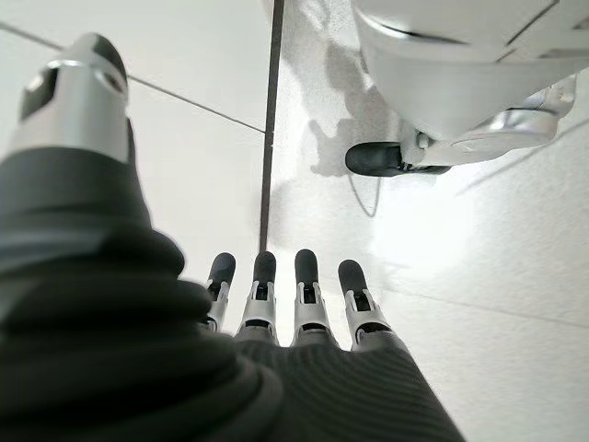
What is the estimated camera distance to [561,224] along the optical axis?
0.475 meters

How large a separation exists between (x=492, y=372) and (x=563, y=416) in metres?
0.127

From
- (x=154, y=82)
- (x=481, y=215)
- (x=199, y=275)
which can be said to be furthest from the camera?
(x=481, y=215)

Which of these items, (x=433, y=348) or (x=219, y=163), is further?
(x=433, y=348)

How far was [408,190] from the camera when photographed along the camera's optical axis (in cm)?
54.5

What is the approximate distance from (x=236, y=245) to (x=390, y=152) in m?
0.312

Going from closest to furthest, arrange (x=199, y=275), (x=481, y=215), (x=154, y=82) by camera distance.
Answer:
1. (x=154, y=82)
2. (x=199, y=275)
3. (x=481, y=215)

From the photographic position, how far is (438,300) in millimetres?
548

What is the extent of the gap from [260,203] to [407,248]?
0.292 metres

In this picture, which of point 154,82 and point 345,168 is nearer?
point 154,82

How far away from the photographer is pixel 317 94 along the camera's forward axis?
58.0 centimetres

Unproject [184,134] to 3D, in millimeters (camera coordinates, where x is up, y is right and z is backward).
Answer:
(80, -101, -331)

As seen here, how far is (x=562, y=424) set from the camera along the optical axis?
502mm

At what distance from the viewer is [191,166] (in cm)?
34.6

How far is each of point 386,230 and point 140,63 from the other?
0.486 metres

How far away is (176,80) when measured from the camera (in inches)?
12.30

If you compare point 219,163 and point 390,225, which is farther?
point 390,225

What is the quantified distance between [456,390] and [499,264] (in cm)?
25.2

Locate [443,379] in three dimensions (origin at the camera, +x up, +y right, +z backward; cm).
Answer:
(-33.0, 32.0, -55.8)

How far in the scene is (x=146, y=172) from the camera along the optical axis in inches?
11.18

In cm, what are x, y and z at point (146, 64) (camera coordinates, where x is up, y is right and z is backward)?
(13.1, -11.9, -27.6)

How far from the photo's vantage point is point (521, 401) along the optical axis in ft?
1.709

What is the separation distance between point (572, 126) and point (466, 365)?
439mm
